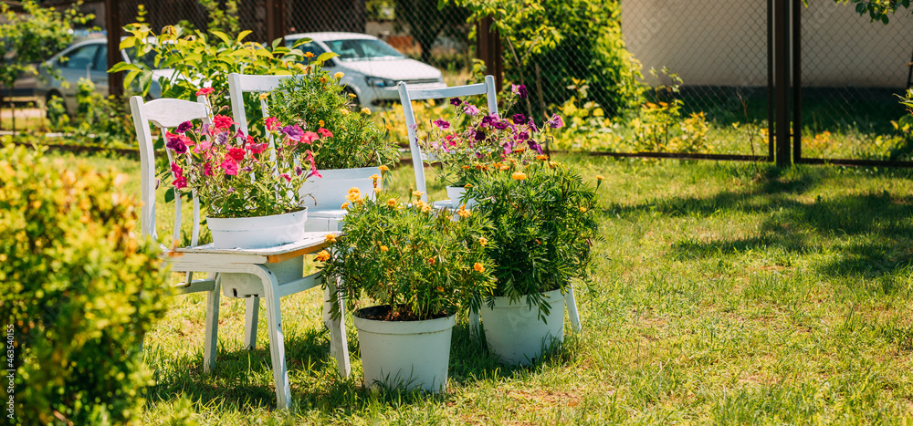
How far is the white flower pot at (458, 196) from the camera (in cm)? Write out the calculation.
Opposite edges: (446, 187), (476, 204)
Physical span ≈ 14.3 cm
Apparent span = √((476 − 446)² + (204 − 187)²) = 34 px
Focal length ≈ 740 px
Distance from the camera = focal length × physical span ÷ apparent span = 740 × 14.3 ÷ 34 = 311.2 cm
